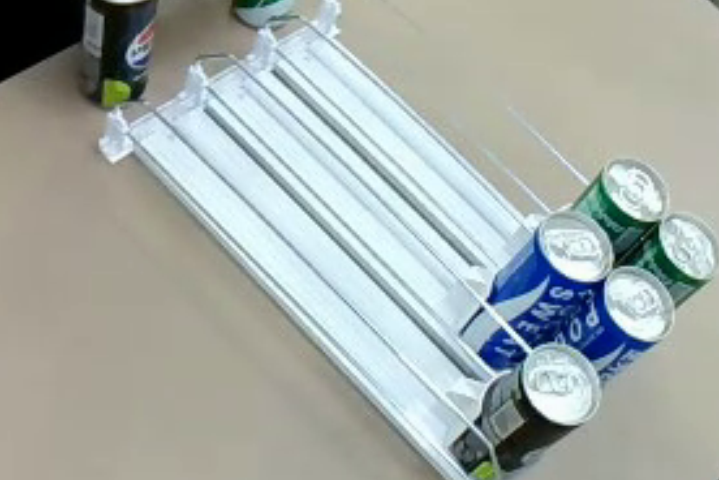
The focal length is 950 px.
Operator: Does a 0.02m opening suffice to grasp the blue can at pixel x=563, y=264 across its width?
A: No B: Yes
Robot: A: No
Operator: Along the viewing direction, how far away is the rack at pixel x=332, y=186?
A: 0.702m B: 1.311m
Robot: A: 0.702m
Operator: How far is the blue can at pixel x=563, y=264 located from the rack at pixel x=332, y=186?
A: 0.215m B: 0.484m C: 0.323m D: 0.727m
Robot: A: 0.215m
